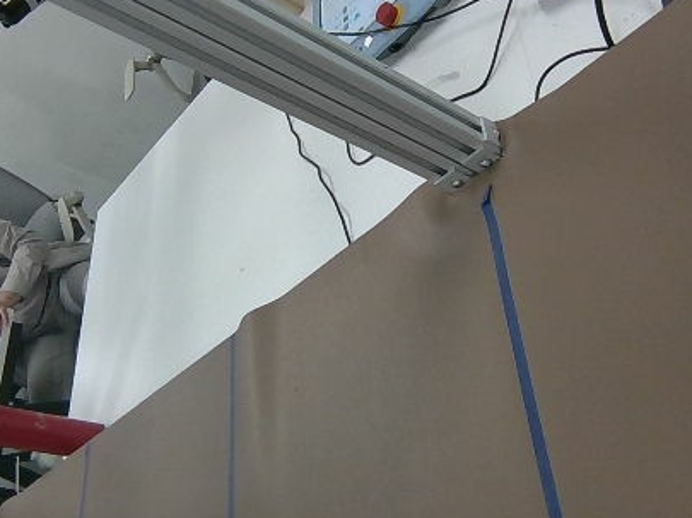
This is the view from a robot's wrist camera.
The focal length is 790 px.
(1) What's the distance from my viewpoint to the point at (x=164, y=141)? [metres]
Solution: Its depth is about 1.631 m.
(2) Which sits in front relative to the camera, the point at (x=621, y=248) or the point at (x=185, y=134)?
Solution: the point at (x=621, y=248)
(3) The point at (x=354, y=55) is how far from the point at (x=670, y=452)? [metres]
Solution: Roughly 0.330 m.
(4) In this picture, how far from the camera is the point at (x=670, y=452)? [metres]
Solution: 0.458 m, roughly.
(5) how far is it the point at (x=159, y=270) to the point at (x=164, y=141)
[metres]
Solution: The distance is about 0.323 m.
(6) Between the point at (x=354, y=55) and the point at (x=159, y=270), which is at greater depth?
Solution: The point at (x=159, y=270) is deeper.
